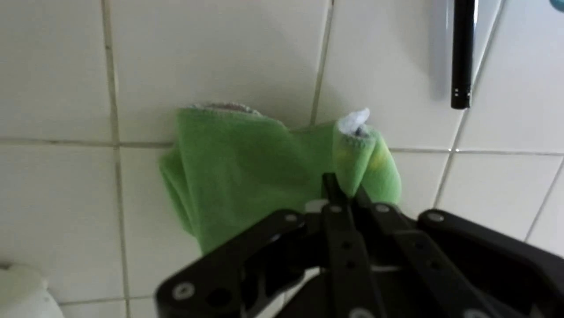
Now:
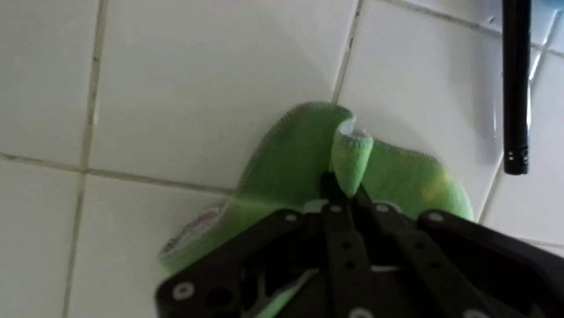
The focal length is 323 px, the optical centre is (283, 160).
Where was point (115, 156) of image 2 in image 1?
[140, 129]
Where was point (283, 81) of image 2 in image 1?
[275, 43]
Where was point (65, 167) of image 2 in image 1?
[100, 144]
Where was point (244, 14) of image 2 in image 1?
out of view
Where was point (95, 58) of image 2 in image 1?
[107, 46]
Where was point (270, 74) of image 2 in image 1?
[264, 38]
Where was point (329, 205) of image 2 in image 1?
on the gripper
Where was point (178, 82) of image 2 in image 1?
[183, 57]
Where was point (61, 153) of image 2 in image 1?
[94, 133]
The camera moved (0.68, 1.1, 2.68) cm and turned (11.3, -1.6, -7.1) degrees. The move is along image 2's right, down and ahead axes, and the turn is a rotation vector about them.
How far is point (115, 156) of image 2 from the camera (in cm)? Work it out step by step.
Same point in image 1: (140, 129)
Lens distortion: small
Without the rotation = (140, 129) rotated by (-11.3, 1.6, 7.1) degrees = (152, 176)
Shift in x = 152 - 115 = 37 px
Pixels from centre = 152 - 283 = -131 px
Depth = (focal length * move right - pixels from centre * move ahead) / shift = (323 * 0.68 - (-131) * 2.68) / 37 = (219.64 - (-351.08)) / 37 = 570.72 / 37 = 15.4 cm
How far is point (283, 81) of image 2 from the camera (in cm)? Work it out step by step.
Same point in image 1: (275, 43)
Lens distortion: small
Without the rotation = (275, 43) rotated by (-11.3, 1.6, 7.1) degrees = (294, 111)
Shift in y = 111 - 81 = 30 px
Pixels from centre = 111 - 160 = -49 px
Depth = (focal length * move down - pixels from centre * move ahead) / shift = (323 * 1.1 - (-49) * 2.68) / 30 = (355.3 - (-131.32)) / 30 = 486.62 / 30 = 16.2 cm
